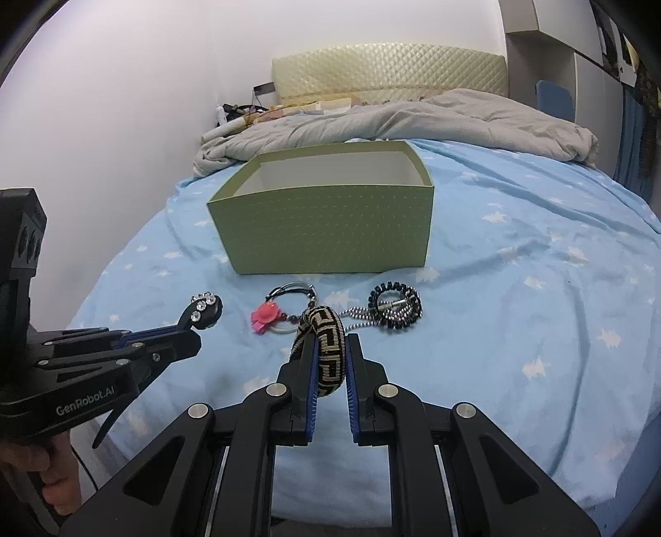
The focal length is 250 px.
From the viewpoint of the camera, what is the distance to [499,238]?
299mm

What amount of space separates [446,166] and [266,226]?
1.466 ft

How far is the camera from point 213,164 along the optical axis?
2.429ft

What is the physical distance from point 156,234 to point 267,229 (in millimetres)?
406

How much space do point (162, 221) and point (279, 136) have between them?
47.9 centimetres

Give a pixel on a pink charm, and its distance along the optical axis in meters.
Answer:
[273,314], 0.255 meters

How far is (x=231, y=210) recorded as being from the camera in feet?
0.84

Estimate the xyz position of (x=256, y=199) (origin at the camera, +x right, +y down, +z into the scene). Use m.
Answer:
(-0.074, -0.080, 0.247)

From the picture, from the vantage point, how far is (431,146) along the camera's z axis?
603mm

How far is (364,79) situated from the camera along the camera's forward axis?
1.37 meters

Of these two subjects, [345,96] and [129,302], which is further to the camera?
[345,96]

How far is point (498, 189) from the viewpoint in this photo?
1.308 feet

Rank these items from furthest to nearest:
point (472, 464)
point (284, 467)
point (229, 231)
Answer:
point (229, 231) → point (284, 467) → point (472, 464)

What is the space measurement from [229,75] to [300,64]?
0.59 meters

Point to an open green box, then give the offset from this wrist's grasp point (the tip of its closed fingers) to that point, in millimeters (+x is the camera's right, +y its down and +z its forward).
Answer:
[331, 215], offset (2, -98, 121)

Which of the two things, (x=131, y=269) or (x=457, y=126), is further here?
(x=457, y=126)

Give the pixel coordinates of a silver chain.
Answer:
[395, 308]

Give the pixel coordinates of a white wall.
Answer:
[103, 124]

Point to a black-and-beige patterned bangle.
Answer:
[326,351]

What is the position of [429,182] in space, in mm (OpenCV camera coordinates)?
(101, -93, 226)

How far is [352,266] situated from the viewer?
0.29 m

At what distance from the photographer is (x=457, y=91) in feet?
3.16
